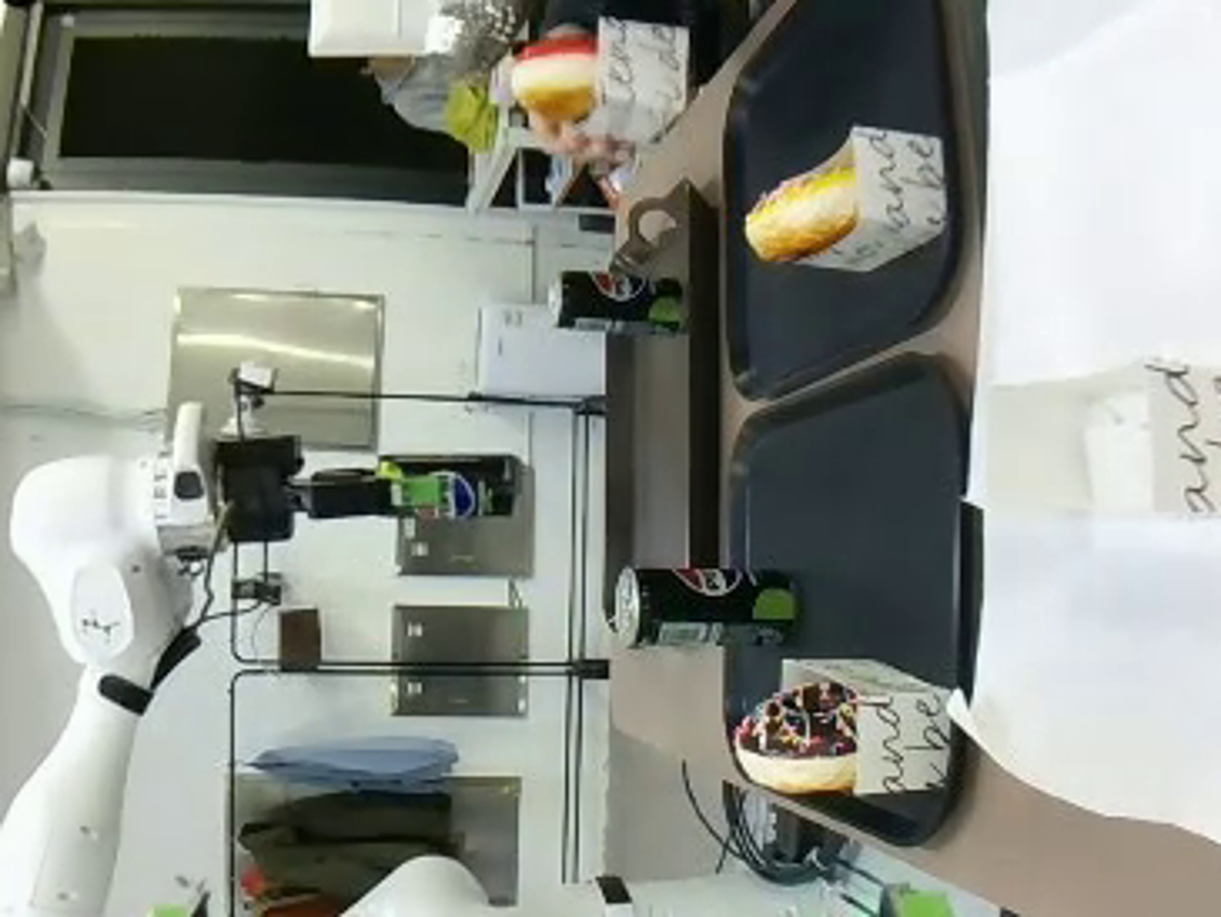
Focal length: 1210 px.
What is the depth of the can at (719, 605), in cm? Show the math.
Actual span: about 12.5 cm
Edge pixels: (613, 605), (797, 605)
Apparent span = 797 - 613 = 184 px
Distance from the camera = focal length * actual span / apparent span = 1210 * 12.5 / 184 = 82.2 cm
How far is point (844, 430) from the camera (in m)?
0.730
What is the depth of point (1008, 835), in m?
0.533
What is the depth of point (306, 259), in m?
4.302
